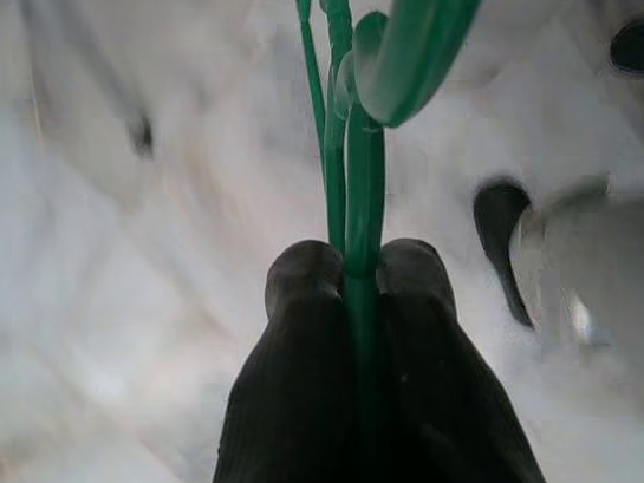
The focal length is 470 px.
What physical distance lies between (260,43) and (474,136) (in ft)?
0.935

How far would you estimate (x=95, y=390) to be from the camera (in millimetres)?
737

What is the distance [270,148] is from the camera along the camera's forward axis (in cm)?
61.1

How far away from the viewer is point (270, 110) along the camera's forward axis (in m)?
0.604

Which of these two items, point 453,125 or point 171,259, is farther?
point 171,259

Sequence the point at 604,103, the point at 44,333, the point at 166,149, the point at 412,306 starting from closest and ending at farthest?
the point at 412,306 → the point at 604,103 → the point at 166,149 → the point at 44,333

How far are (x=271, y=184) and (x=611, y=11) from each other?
434 mm

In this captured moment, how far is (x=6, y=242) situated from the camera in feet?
2.486

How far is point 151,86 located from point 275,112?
6.75 inches

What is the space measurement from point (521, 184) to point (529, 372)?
0.771 feet

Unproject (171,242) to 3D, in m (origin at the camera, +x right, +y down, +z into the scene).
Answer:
(-0.207, 0.002, 0.656)

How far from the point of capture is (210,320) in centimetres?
66.2

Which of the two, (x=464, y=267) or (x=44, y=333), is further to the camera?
(x=44, y=333)

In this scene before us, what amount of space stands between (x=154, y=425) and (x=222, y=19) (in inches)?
23.28

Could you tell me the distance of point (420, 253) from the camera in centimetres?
9.3

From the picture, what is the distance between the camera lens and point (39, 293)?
74.5 cm

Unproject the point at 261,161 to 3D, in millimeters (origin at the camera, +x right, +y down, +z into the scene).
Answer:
(-77, -103, 616)

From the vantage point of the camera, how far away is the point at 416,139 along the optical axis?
580 millimetres

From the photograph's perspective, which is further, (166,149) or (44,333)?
(44,333)

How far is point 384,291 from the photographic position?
8.1 centimetres

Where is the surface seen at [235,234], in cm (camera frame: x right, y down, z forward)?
(-11.5, -0.9, 63.7)

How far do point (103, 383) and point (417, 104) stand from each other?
78.1 centimetres

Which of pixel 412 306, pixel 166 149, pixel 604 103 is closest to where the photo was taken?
pixel 412 306
